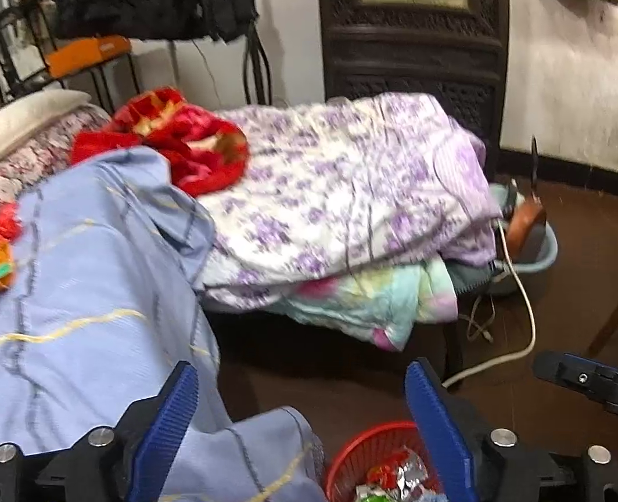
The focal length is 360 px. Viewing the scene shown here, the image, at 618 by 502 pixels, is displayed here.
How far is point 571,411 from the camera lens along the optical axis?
57.7 cm

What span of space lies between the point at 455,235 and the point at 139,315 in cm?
40.6

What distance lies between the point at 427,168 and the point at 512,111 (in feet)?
3.592

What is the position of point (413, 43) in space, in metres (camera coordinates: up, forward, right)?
(0.656, 0.956, 0.329)

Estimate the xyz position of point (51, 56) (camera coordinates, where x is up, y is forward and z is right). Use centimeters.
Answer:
(90.4, 111.6, -114.3)

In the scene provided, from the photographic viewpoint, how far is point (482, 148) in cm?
51.7

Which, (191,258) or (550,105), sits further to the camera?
(550,105)

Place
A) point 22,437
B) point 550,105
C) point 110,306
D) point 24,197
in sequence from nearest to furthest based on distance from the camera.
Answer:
point 22,437
point 110,306
point 24,197
point 550,105

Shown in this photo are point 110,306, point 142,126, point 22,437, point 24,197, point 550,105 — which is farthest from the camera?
point 550,105

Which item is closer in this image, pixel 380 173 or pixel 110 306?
pixel 110 306

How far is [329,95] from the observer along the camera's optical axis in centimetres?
112.8

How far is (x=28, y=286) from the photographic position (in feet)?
0.862

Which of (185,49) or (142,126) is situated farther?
(185,49)

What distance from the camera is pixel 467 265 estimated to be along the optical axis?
0.499 m

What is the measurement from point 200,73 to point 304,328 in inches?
45.11

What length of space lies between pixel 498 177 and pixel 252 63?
3.609ft

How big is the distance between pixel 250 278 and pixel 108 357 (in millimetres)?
338

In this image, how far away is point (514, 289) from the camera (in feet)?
2.617

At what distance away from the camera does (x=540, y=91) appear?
1.120 meters

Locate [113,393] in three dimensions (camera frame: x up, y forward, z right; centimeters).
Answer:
(-8.6, 18.3, -12.0)

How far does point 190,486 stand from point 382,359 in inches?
25.72

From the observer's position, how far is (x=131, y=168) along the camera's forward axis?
51.2 centimetres

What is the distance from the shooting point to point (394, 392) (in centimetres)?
69.2
